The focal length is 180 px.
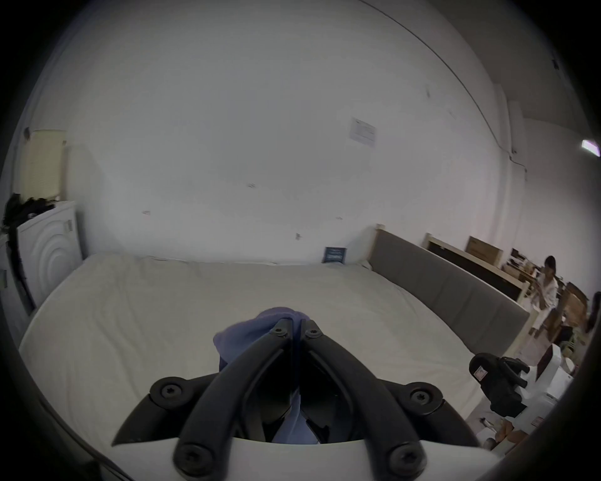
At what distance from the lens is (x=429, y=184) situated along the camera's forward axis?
4.607 ft

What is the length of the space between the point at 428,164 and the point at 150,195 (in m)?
2.205

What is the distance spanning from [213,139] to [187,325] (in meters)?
0.914

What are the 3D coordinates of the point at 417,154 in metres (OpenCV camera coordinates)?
(1.035, -0.773, 1.244)

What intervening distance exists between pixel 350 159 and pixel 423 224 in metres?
1.092

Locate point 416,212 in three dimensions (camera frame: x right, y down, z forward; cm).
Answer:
(110.3, -27.9, 145.5)

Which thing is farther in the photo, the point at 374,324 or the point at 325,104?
the point at 325,104

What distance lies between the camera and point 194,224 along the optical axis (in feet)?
3.033

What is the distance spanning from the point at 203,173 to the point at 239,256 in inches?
21.29

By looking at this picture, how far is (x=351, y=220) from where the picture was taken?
49.32 inches

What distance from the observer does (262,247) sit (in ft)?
3.633

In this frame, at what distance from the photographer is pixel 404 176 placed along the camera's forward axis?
1.275 m

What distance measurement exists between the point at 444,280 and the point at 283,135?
117.8 centimetres

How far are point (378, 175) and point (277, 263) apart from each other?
971 mm

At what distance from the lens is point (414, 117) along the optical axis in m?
1.107

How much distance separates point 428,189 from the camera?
1414 mm

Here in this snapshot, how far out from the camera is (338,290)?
3.019ft

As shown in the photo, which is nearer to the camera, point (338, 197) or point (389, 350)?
point (389, 350)

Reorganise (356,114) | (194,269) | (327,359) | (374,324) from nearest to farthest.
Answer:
1. (327,359)
2. (374,324)
3. (194,269)
4. (356,114)

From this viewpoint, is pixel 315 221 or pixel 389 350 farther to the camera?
pixel 315 221

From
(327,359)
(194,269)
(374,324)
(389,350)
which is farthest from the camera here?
(194,269)

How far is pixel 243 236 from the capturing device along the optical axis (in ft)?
3.423

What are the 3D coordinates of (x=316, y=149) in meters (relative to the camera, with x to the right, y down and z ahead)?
(0.095, -0.562, 1.001)
